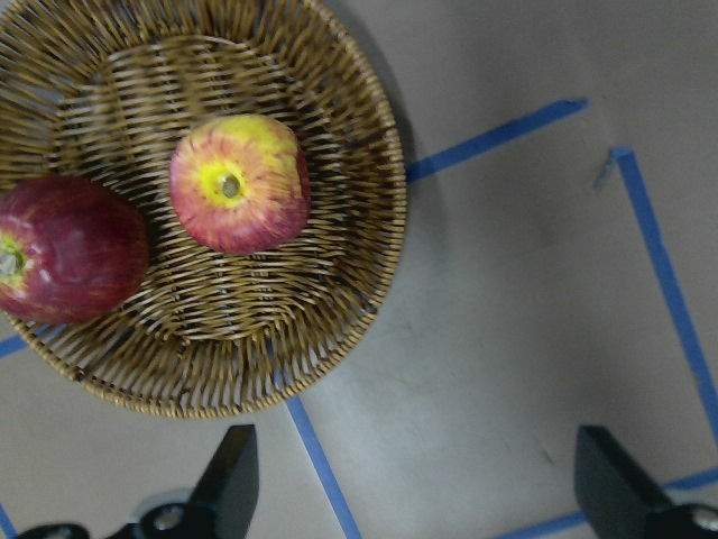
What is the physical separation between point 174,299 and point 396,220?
14.3 centimetres

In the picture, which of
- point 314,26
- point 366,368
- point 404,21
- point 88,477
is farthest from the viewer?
point 88,477

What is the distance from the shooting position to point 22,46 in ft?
0.902

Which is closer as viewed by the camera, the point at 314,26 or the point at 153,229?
the point at 314,26

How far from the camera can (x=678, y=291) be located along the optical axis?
295 mm

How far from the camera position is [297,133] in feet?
0.954

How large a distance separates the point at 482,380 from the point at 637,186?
0.140 m

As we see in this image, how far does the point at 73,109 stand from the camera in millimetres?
296

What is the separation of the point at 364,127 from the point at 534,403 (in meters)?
0.190

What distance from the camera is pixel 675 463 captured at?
0.310m

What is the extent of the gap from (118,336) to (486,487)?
0.242m

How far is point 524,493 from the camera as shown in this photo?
12.63 inches

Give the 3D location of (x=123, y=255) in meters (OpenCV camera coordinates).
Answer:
(-0.121, -0.007, 0.262)

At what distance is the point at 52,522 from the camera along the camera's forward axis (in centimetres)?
36.1

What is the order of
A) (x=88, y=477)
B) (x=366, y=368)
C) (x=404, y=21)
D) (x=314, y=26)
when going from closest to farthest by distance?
(x=314, y=26), (x=404, y=21), (x=366, y=368), (x=88, y=477)

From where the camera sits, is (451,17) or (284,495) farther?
(284,495)

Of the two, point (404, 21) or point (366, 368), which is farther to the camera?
point (366, 368)

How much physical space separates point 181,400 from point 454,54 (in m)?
0.249

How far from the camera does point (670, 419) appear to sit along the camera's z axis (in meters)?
0.306

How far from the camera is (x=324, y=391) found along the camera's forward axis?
0.321m

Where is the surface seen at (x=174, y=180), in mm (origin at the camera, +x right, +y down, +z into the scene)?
(-90, -42, 247)

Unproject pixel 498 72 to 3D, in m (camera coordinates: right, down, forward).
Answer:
(0.074, -0.107, 0.284)

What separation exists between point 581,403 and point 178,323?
9.69 inches
